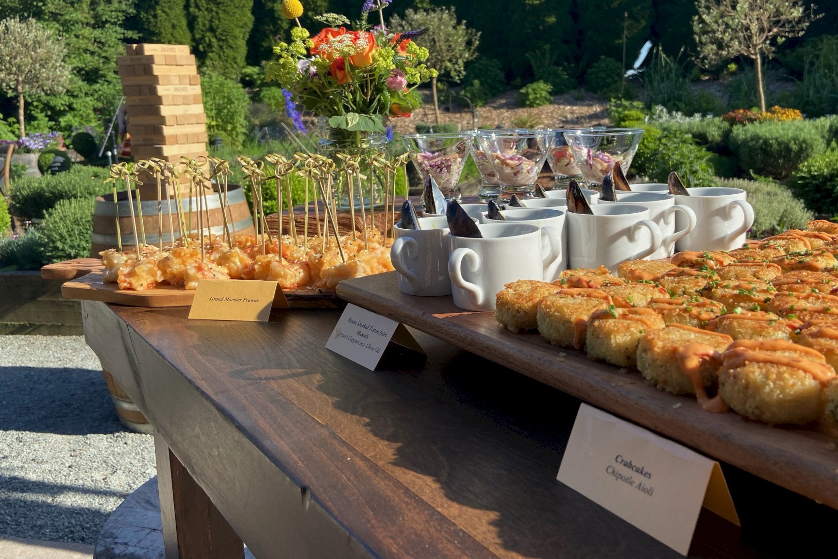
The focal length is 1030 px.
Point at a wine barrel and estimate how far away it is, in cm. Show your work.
Pixel: (151, 218)
Endpoints: (93, 226), (248, 210)
Size in the image = sqrt((248 - 93)^2 + (226 - 210)^2) = 156 px
Actual size: about 63.4 cm
Distance = focal length * actual size / size in the image = 1030 * 63.4 / 156 = 418.6 cm
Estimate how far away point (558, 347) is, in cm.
304.2
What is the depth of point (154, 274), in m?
3.531
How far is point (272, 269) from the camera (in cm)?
349.1
